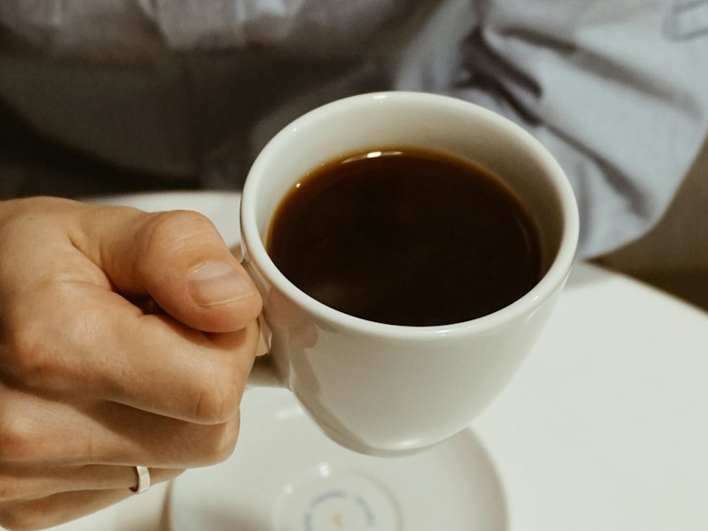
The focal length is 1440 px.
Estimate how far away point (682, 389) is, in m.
0.594
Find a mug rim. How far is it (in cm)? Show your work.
Position in the image: (413, 331)
Opposite edges: (240, 215), (578, 232)
Size in the image = √((578 − 240)² + (232 − 215)²) = 338 px
True size ≈ 9.2 cm
Distance from the camera = focal length × true size ÷ size in the image = 1440 × 9.2 ÷ 338 = 39.2 cm
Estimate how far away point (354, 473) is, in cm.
57.4
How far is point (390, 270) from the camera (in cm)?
43.1
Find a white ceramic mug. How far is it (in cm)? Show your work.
Position in the image: (399, 358)
Opposite edges: (373, 453), (434, 96)
Size in the image = √((434 − 373)² + (453 − 96)²) = 362 px
True size ≈ 10.2 cm
Distance from the camera = focal length × true size ÷ size in the image = 1440 × 10.2 ÷ 362 = 40.6 cm
